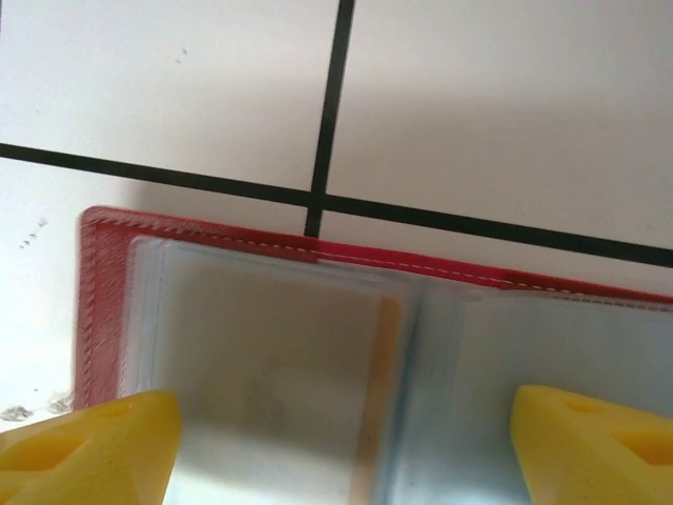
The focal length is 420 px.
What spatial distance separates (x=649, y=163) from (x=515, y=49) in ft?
0.123

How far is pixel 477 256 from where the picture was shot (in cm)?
9.6

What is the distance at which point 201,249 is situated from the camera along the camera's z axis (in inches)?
4.02

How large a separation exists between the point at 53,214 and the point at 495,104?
0.399 feet

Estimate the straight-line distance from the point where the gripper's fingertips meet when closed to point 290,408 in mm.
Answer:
15

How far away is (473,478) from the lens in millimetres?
96

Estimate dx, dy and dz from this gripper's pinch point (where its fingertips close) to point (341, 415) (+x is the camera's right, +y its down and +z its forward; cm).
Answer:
(-0.1, 0.3, 0.5)

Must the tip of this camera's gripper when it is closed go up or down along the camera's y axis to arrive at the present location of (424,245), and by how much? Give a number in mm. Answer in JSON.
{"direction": "up", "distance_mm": 37}

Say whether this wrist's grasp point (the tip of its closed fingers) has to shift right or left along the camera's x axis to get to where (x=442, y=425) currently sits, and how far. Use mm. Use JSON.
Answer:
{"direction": "right", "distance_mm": 23}

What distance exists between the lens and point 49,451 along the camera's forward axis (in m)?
0.071

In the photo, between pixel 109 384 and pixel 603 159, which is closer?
pixel 603 159

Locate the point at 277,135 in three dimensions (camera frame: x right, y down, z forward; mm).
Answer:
(-15, -30, 103)

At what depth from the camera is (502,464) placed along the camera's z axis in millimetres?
95

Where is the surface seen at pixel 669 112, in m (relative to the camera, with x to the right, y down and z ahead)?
(0.070, -0.030, 0.086)

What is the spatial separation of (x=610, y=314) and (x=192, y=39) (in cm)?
11.9

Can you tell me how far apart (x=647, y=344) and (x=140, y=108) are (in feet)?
0.440

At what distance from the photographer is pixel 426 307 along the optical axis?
9.6cm

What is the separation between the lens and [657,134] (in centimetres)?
8.7

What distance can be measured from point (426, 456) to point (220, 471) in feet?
0.170

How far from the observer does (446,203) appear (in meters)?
0.097

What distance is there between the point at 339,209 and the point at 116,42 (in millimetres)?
75

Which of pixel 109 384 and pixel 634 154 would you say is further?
pixel 109 384

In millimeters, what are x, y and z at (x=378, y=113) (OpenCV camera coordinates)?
(10, -34, 98)

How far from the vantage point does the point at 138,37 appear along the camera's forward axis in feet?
0.353
